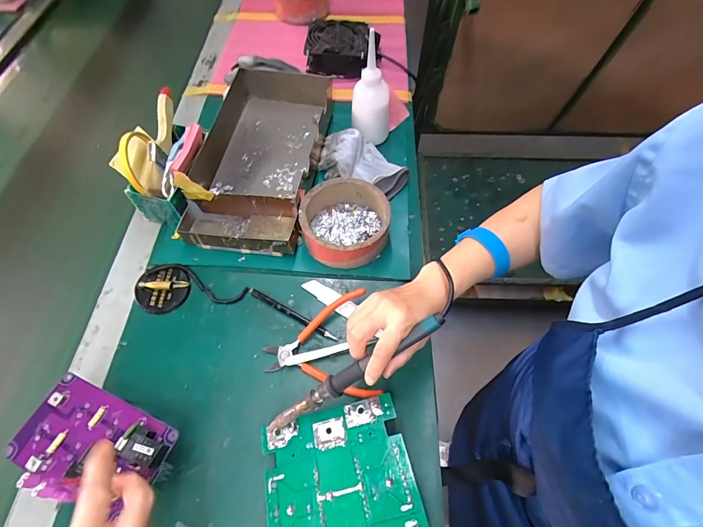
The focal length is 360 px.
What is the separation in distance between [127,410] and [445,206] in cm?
111.8

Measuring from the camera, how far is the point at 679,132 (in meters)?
0.20

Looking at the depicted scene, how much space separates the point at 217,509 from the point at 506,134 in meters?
1.37

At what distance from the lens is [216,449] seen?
39.4 cm

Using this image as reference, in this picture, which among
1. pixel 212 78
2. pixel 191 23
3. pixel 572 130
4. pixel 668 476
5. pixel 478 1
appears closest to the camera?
pixel 668 476

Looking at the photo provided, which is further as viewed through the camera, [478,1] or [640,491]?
[478,1]

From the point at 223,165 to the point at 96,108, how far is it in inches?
11.96

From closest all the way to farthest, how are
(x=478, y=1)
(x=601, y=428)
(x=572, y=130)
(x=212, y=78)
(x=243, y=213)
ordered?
1. (x=601, y=428)
2. (x=243, y=213)
3. (x=212, y=78)
4. (x=478, y=1)
5. (x=572, y=130)

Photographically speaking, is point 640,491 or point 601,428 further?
point 601,428

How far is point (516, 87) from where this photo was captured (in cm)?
105.9

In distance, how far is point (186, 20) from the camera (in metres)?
1.02

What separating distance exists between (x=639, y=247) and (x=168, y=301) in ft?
1.62

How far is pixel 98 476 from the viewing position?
0.25m

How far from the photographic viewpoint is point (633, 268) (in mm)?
224

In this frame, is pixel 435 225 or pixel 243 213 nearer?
pixel 243 213

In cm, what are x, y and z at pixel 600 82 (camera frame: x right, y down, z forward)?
(69.4, -50.4, 99.0)

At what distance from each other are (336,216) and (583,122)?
1.10 meters

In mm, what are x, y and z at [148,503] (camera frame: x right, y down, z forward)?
(-145, 171, 254)

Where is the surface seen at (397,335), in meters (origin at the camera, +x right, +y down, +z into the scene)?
(0.041, 0.065, 0.318)

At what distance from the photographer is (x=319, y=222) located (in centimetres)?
53.3

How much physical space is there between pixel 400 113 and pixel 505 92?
680 millimetres

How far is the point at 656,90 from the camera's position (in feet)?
3.53

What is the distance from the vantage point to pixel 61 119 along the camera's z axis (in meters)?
0.64
